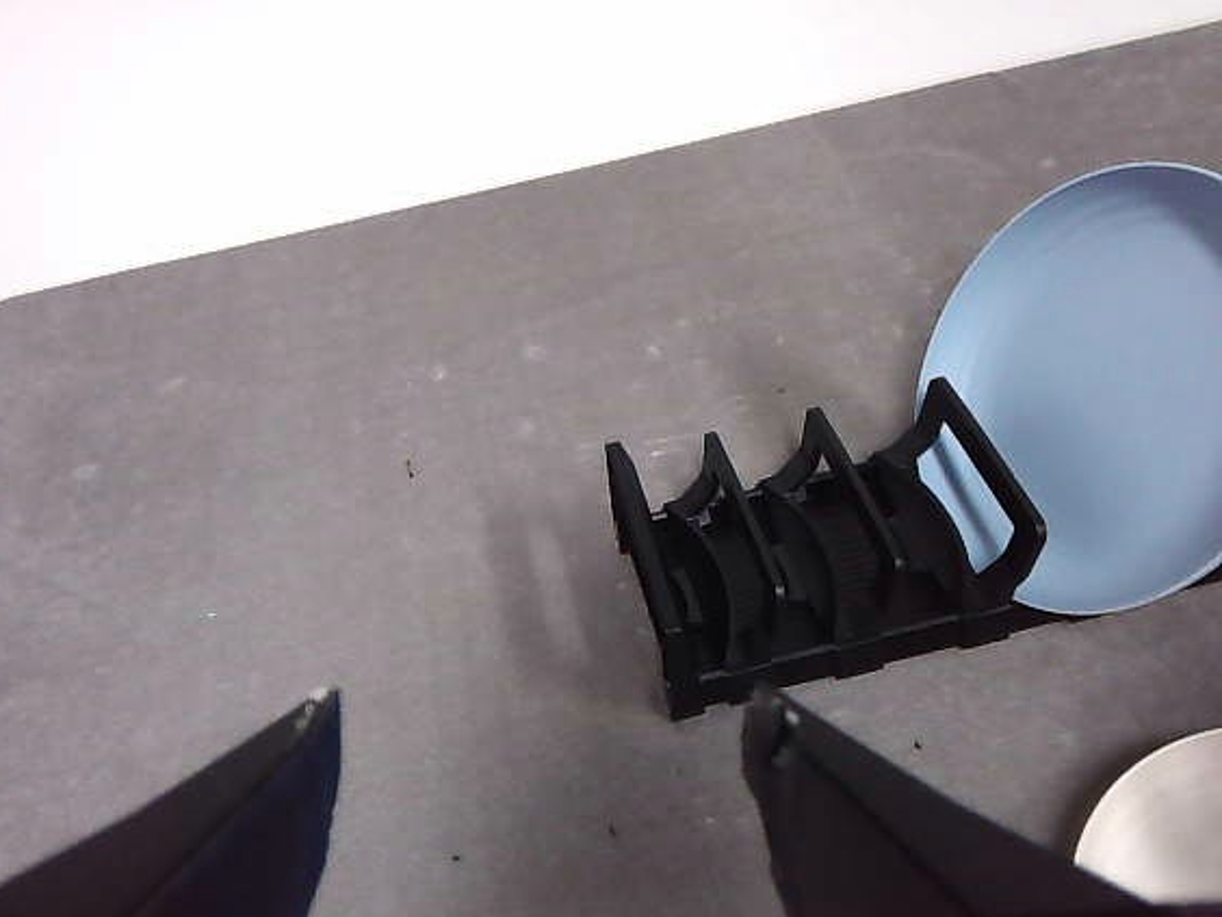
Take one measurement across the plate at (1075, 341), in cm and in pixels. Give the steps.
Physical span ≈ 20.0 cm
Edges: (1070, 183), (1070, 612)
Span in pixels = 612 - 183 = 429 px
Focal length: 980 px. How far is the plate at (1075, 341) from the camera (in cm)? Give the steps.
Depth = focal length × physical span / span in pixels = 980 × 20.0 / 429 = 45.7 cm
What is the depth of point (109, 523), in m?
0.624
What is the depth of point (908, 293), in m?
0.663
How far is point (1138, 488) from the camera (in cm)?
44.2
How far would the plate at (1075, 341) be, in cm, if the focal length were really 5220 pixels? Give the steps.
Depth = focal length × physical span / span in pixels = 5220 × 20.0 / 429 = 243.4 cm
